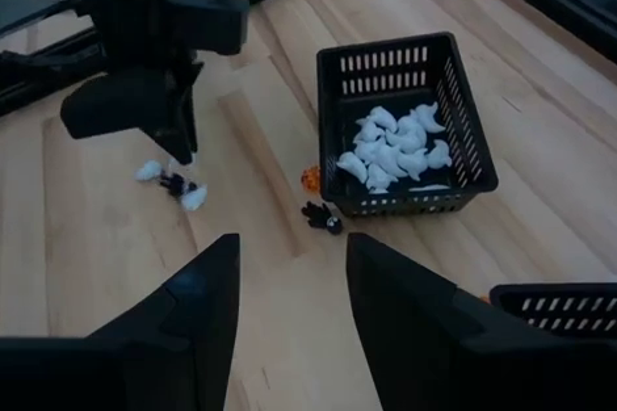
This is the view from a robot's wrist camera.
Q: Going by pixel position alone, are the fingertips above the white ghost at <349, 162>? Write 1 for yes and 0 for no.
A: 0
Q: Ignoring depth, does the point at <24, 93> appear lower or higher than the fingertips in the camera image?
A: higher
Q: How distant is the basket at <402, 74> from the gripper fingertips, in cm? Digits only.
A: 32
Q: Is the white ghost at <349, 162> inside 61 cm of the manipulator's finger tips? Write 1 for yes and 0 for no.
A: 1
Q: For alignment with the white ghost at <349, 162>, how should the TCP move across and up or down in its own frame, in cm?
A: right 7, down 6
